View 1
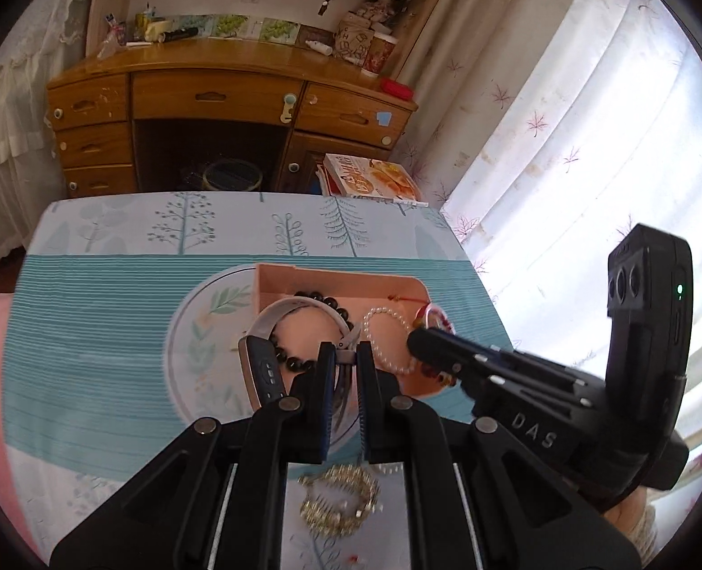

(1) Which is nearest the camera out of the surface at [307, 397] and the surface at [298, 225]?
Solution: surface at [307, 397]
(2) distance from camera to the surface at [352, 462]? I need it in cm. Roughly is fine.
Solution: 21
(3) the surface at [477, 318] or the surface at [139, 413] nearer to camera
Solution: surface at [139, 413]
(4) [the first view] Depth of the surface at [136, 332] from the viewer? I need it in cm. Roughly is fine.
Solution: 20
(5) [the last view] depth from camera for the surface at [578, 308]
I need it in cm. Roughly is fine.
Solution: 35
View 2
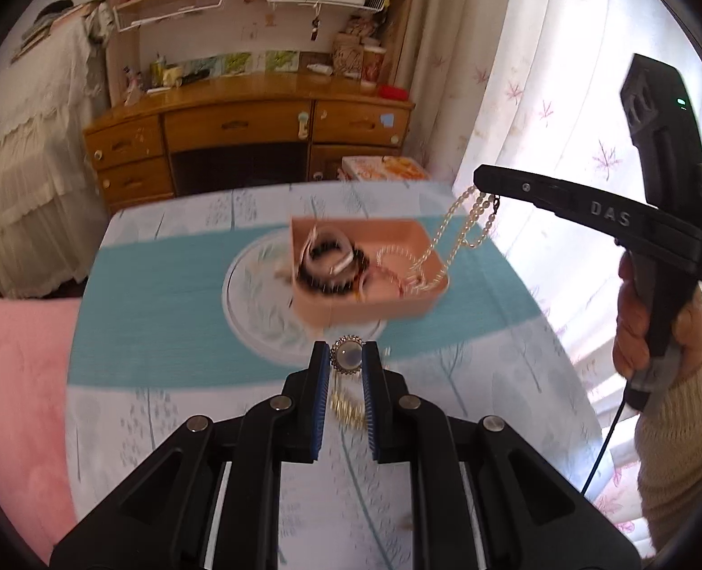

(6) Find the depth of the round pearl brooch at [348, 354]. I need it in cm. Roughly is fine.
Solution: 13
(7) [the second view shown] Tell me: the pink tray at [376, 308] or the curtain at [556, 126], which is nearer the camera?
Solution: pink tray
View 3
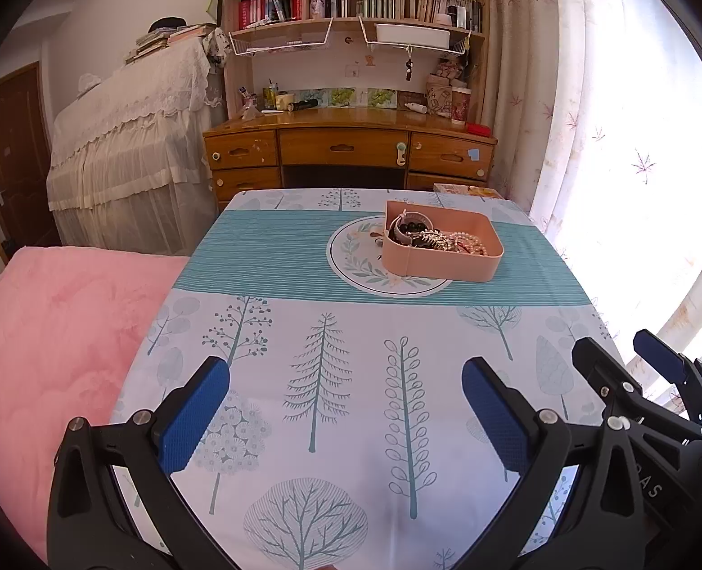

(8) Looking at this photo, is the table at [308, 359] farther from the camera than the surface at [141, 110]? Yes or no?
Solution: No.
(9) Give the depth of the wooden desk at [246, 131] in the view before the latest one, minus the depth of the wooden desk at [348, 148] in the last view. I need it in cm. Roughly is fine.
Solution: -21
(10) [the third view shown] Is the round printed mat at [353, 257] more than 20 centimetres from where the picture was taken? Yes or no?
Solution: Yes.
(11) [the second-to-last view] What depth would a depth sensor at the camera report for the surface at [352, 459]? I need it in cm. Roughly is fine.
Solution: 21
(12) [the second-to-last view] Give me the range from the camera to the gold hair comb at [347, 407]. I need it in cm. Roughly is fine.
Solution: 24
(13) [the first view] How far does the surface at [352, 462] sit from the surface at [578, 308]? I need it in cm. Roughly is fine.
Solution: 42
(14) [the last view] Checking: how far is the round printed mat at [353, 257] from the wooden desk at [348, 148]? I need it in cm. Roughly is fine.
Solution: 71
